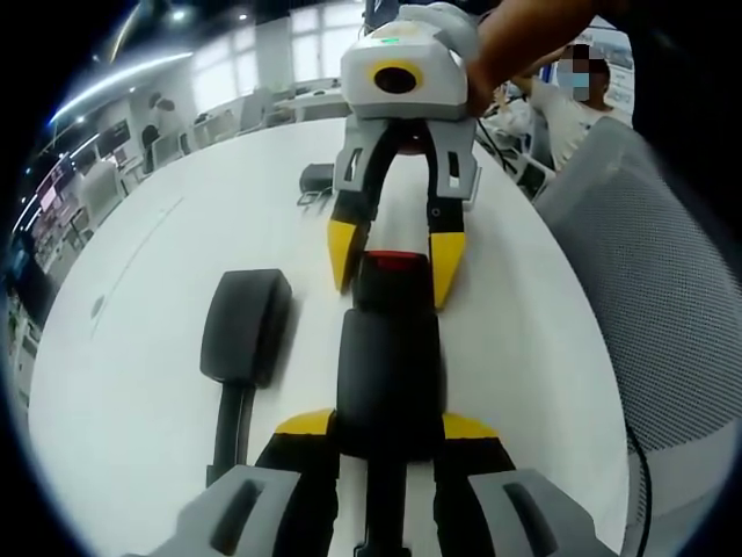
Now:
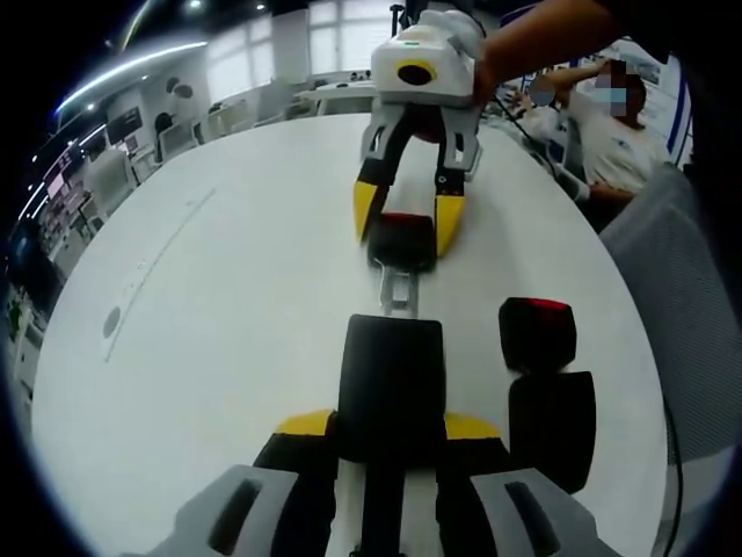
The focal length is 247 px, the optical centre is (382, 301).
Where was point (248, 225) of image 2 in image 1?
[200, 223]
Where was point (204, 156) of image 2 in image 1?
[183, 167]
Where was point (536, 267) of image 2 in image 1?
hidden
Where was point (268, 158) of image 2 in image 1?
[229, 167]
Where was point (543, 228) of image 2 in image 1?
hidden
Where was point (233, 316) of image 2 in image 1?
[177, 286]
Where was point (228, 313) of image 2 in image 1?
[174, 285]
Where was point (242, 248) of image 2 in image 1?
[192, 240]
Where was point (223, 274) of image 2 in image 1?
[176, 259]
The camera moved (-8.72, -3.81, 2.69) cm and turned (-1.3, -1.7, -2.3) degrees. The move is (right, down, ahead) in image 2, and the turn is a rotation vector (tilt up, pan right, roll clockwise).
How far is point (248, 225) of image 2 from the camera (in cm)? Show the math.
Match in image 1: (200, 223)
Lens distortion: too large to triangulate
Depth by eye ≈ 23.2 cm
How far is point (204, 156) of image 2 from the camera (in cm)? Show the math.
Match in image 1: (183, 167)
Lens distortion: too large to triangulate
Depth by eye ≈ 46.8 cm
